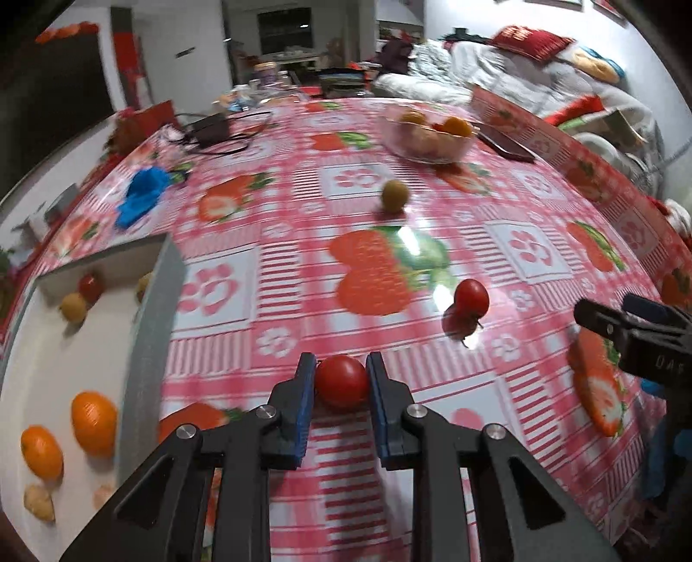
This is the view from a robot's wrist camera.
- How wide is the yellow-green round fruit, for grasping purposes?
- 2.3 centimetres
- What is the depth value of the blue cloth?
- It's roughly 24.6 centimetres from the lens.
- Which is at a greater distance from the camera, the yellow-green round fruit or the red cherry tomato?
- The yellow-green round fruit lies farther out.
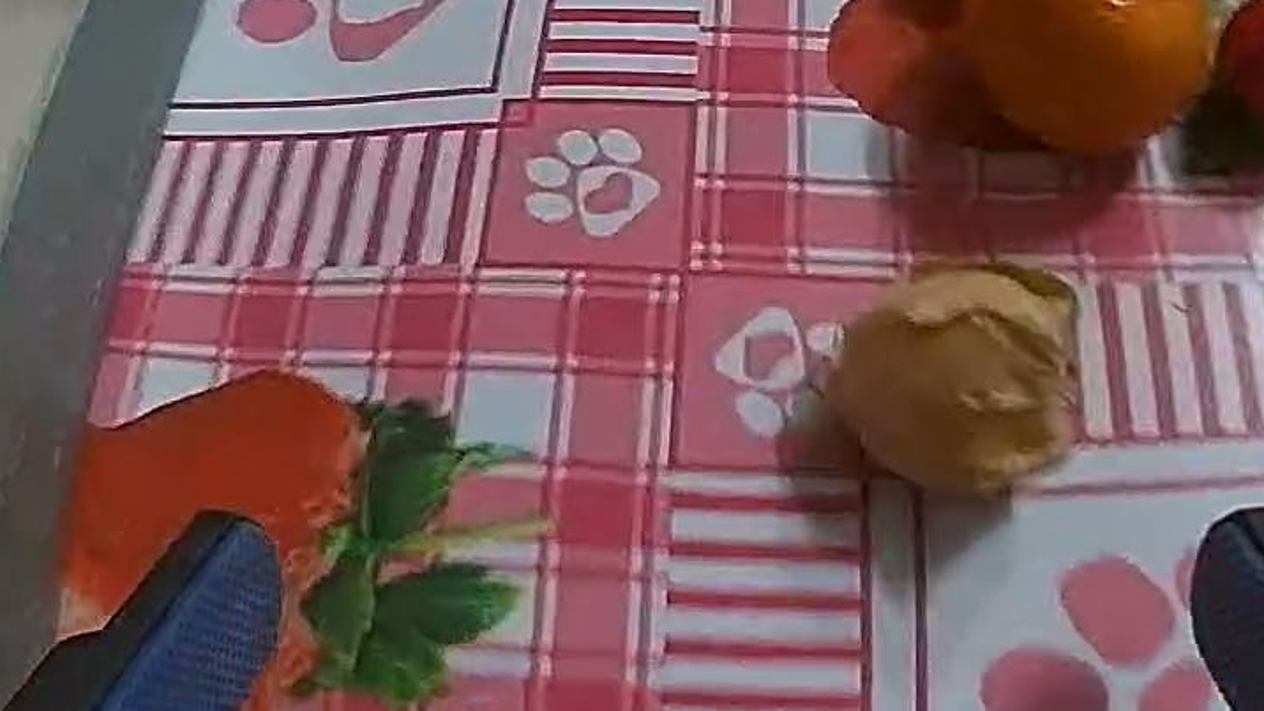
- How wide is the papery tan fruit, for grasping purposes?
- 3.1 centimetres
- What is the depth value of the papery tan fruit?
- It's roughly 11.9 centimetres from the lens.
